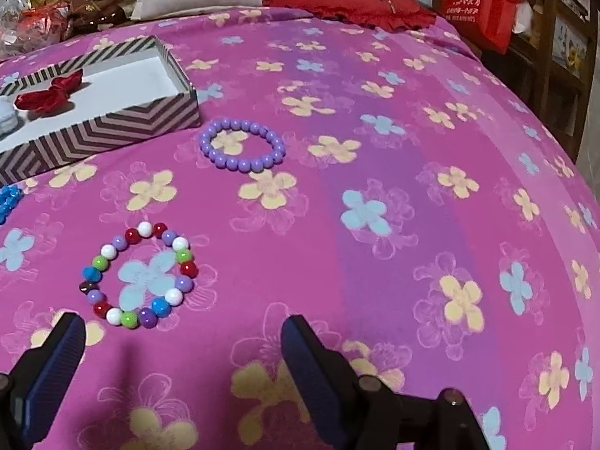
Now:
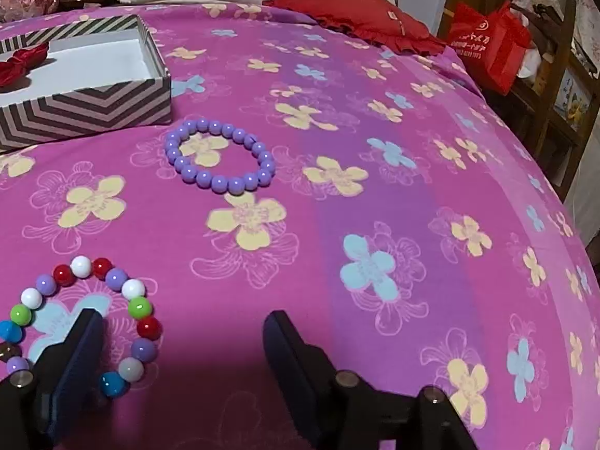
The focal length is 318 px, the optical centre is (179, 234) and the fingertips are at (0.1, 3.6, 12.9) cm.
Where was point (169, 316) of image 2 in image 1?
[218, 258]
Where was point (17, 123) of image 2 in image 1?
[79, 139]
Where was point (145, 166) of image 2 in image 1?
[187, 160]
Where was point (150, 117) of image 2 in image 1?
[184, 122]
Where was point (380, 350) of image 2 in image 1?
[377, 271]
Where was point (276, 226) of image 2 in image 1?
[290, 190]
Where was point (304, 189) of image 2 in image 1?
[310, 162]
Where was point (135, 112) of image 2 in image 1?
[172, 120]
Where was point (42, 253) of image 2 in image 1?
[118, 229]
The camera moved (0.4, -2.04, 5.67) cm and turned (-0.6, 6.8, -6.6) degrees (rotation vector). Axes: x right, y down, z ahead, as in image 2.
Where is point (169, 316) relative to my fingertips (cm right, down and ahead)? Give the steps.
Same point in image 1: (218, 258)
Lens distortion: small
With the camera's turn undone = (218, 258) rotated by (0.6, -6.8, 6.6) degrees = (177, 257)
Shift in y = 257 − 316 = -59 px
Pixels from centre = 257 − 234 = 23 px
Depth = (focal length × move down − pixels from centre × move ahead) / shift = (318 × (-2.04) − 23 × 5.67) / (-59) = (-648.72 − 130.41) / (-59) = -779.13 / (-59) = 13.2 cm
Right of the camera = (x − centre x) × depth / focal length = (169 − 179) × 13.2 / 318 = -0.4 cm
Down from the camera = (y − centre y) × depth / focal length = (316 − 234) × 13.2 / 318 = 3.4 cm
Offset = (right, down, depth) − fingertips = (-0.4, 3.4, 13.2) − (0.1, 3.6, 12.9) = (-0.5, -0.2, 0.3) cm
Between the fingers? yes
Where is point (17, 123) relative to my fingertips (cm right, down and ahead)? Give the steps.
Same point in image 1: (79, 139)
Lens distortion: too large to triangulate
Depth ≈ 18.4 cm
Right of the camera ≈ -10.9 cm
Down from the camera ≈ -7.4 cm
Offset = (right, down, depth) − fingertips = (-10.9, -7.4, 18.4) − (0.1, 3.6, 12.9) = (-11.0, -11.0, 5.5) cm
Between the fingers? no
